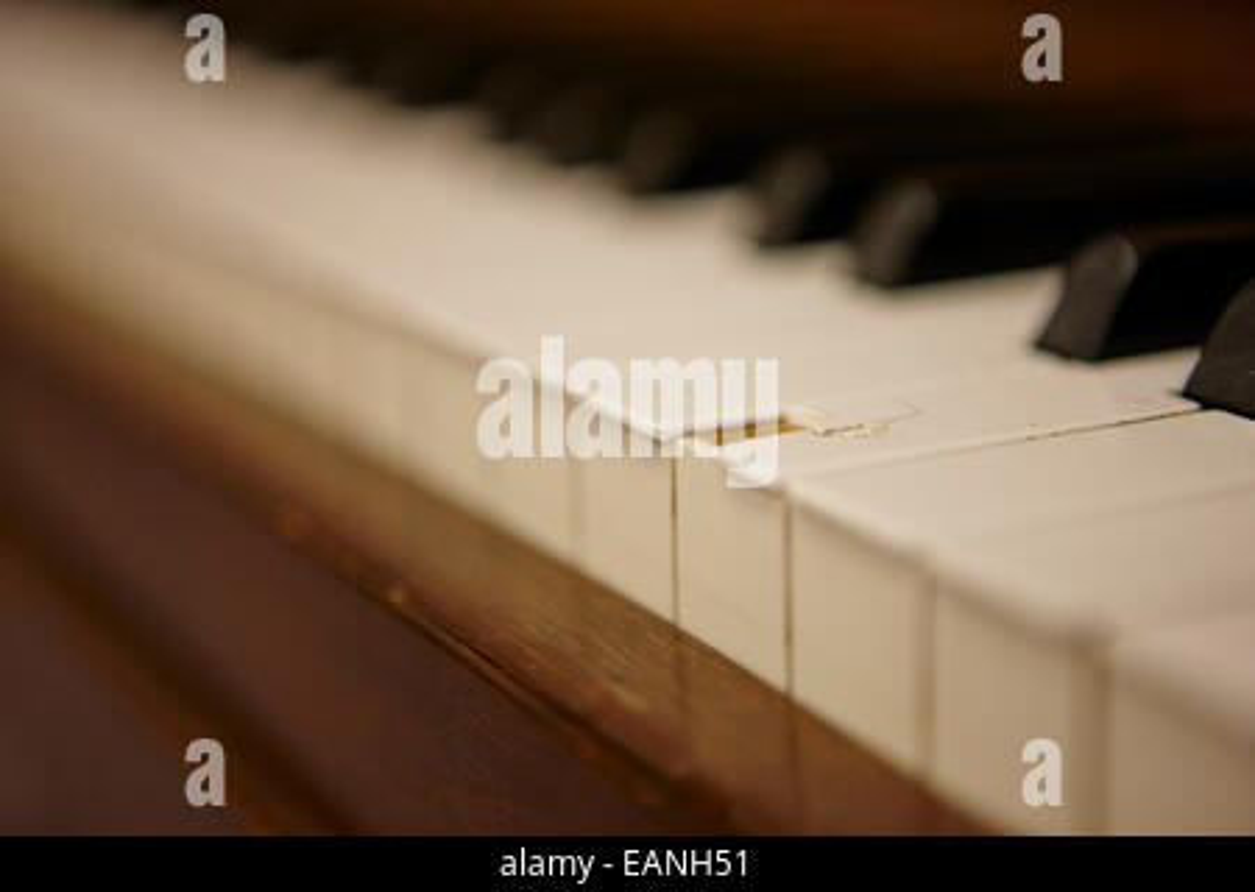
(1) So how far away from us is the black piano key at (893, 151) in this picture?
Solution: 410 millimeters
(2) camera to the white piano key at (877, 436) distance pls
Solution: 302 millimeters
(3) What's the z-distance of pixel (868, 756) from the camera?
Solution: 283 millimeters
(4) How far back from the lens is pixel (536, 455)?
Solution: 335 millimeters
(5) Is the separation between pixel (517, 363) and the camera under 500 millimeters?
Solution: yes
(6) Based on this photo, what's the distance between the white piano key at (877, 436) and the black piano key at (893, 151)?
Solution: 118 millimeters
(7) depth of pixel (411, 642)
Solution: 325 millimeters
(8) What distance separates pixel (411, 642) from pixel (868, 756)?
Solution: 69 millimeters
